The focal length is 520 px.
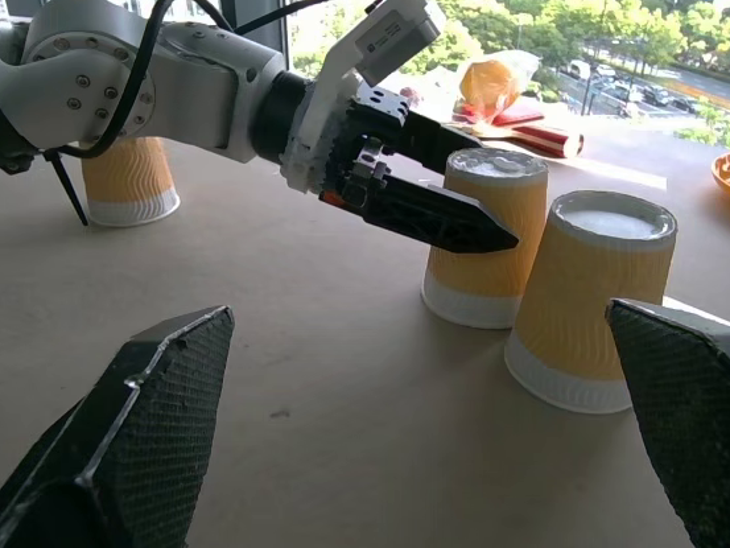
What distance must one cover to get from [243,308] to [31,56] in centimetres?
16.3

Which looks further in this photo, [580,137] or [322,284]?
[580,137]

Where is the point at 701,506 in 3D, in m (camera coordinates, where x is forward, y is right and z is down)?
(0.074, 0.047, 0.033)

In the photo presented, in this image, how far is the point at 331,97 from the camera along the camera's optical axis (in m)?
0.24

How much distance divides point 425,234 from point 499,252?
0.136ft

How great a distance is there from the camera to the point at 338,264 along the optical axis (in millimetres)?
355

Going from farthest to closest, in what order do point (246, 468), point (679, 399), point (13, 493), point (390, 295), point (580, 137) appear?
1. point (580, 137)
2. point (390, 295)
3. point (246, 468)
4. point (679, 399)
5. point (13, 493)

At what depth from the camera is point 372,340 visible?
28.6cm

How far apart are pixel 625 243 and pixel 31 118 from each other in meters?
0.27

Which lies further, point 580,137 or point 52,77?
point 580,137

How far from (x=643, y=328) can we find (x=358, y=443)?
0.16 metres

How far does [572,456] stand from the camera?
21.9 cm

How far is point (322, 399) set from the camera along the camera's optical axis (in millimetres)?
250

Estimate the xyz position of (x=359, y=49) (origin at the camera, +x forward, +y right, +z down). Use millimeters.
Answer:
(243, -3, -105)

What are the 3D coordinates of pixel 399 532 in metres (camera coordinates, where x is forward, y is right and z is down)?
(0.192, 0.012, 0.094)

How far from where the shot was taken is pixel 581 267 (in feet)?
0.73

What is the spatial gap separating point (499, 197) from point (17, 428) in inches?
9.77

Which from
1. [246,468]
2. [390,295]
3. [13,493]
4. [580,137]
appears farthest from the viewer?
[580,137]

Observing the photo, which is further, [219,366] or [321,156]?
[321,156]

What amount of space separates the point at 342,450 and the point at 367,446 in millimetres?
11

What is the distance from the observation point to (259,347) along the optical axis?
28.1 centimetres

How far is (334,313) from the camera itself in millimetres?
306

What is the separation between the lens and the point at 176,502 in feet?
0.25
